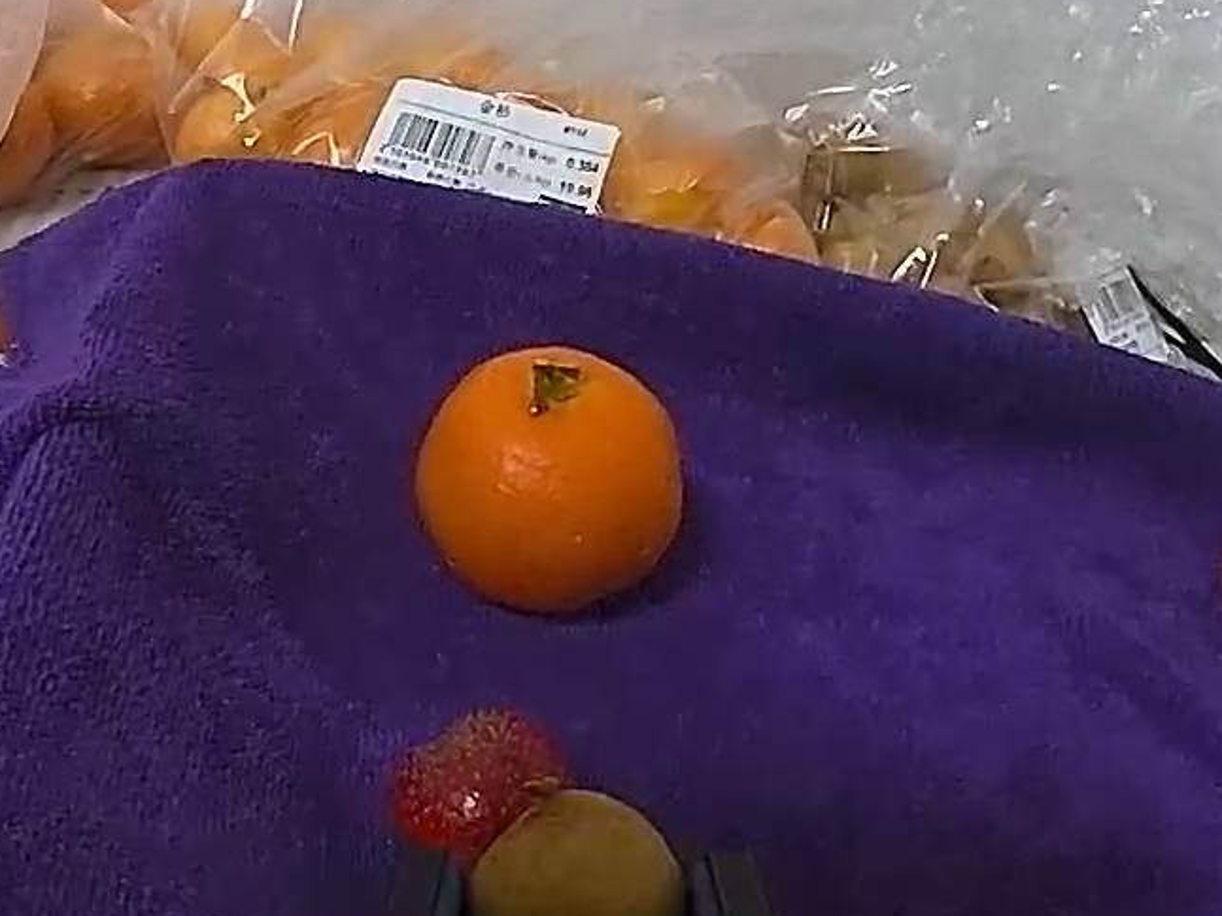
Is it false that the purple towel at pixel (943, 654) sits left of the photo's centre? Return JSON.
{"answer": "yes"}
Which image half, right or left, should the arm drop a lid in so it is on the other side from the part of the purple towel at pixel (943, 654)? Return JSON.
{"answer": "left"}
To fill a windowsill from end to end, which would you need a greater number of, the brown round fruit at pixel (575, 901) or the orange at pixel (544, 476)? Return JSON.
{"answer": "the brown round fruit"}
